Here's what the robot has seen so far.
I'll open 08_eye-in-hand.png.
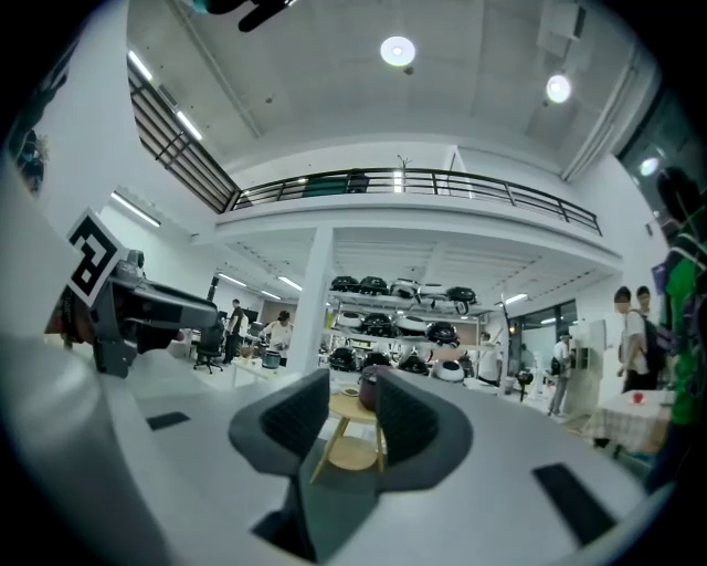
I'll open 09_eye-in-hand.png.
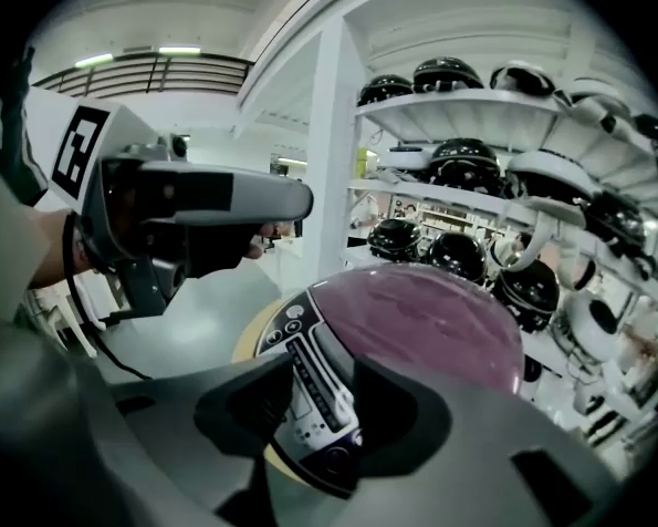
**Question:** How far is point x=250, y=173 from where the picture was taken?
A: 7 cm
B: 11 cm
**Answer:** A: 7 cm

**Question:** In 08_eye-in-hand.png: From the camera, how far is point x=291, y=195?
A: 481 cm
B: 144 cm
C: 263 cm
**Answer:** C: 263 cm

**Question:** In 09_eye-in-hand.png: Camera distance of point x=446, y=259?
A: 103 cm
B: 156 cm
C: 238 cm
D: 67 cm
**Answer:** D: 67 cm

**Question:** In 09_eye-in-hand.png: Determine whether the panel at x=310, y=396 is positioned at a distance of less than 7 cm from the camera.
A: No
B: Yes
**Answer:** A: No

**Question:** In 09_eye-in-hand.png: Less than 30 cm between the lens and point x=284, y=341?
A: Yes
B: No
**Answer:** A: Yes

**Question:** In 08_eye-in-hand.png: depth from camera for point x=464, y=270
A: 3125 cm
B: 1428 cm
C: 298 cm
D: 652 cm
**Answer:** C: 298 cm

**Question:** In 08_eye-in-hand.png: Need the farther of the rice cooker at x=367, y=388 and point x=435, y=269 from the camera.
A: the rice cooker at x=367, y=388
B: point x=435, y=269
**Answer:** B: point x=435, y=269

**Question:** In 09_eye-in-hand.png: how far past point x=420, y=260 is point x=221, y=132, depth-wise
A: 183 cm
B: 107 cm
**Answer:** A: 183 cm

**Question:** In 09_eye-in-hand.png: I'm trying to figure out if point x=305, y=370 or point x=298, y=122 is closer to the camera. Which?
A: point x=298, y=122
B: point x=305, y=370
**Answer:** B: point x=305, y=370

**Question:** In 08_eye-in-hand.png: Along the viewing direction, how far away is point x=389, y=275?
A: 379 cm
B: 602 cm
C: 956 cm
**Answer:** A: 379 cm

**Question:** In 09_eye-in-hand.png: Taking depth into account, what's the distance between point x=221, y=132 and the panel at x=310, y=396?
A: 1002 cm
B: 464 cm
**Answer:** B: 464 cm

